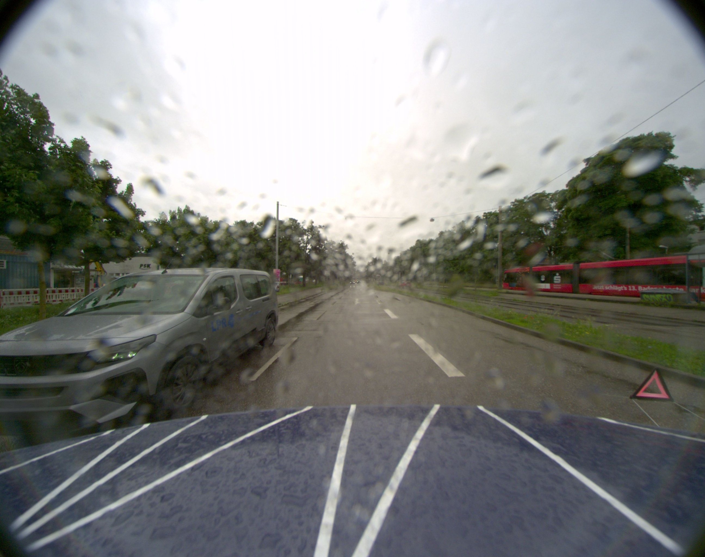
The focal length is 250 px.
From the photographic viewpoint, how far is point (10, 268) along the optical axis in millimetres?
23155

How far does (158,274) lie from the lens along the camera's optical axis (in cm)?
4263

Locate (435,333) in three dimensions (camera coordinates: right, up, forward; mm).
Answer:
(2416, -1555, 7353)

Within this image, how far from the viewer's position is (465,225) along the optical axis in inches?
2860

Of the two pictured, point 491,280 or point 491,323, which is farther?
point 491,280

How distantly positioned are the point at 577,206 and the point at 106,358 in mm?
44706

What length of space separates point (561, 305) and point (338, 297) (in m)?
16.6

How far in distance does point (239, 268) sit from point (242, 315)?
34854 millimetres

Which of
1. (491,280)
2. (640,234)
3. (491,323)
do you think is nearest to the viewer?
(491,323)

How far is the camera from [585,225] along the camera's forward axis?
32.4 meters

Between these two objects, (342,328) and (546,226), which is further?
(546,226)

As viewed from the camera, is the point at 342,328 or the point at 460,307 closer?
the point at 342,328

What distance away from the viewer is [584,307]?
1472 cm

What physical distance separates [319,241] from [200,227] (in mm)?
32605

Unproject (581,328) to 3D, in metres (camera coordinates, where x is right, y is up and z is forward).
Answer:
(6.20, -1.29, 6.74)

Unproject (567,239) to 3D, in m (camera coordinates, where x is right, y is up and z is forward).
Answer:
(35.43, 6.96, 41.07)

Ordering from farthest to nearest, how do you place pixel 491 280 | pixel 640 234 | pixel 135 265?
pixel 491 280 → pixel 135 265 → pixel 640 234

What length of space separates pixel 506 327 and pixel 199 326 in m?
8.15

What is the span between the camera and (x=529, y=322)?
7.95 metres

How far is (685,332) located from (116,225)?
2699 centimetres

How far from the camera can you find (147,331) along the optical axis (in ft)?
9.52

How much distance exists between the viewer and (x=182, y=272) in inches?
1009

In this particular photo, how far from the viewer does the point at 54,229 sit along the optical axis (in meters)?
6.98
